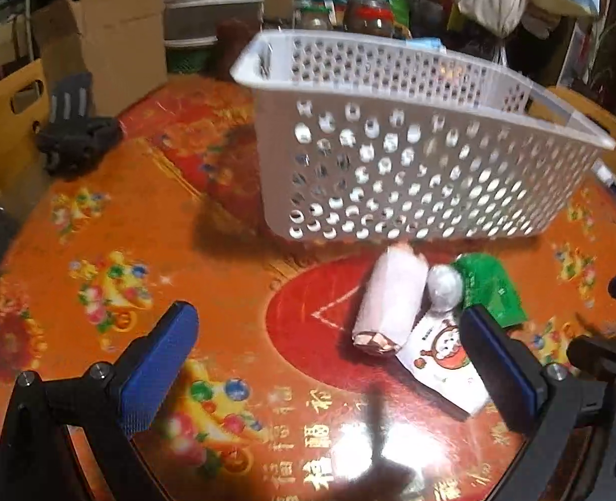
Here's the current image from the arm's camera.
further back: the surface at (516, 86) or the surface at (415, 215): the surface at (516, 86)
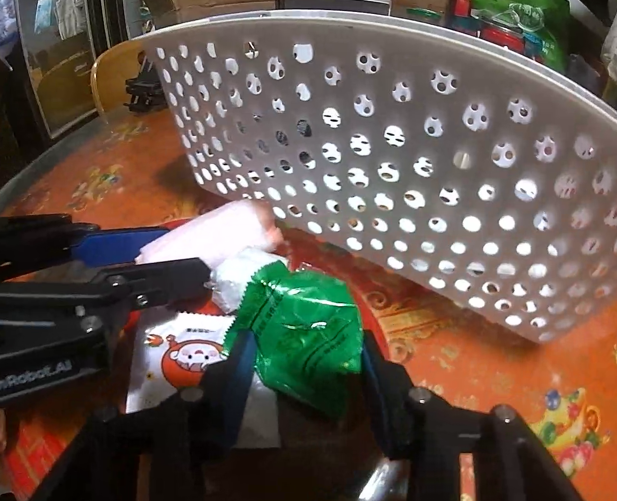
further back: the surface at (274, 299) or the surface at (207, 268): the surface at (207, 268)
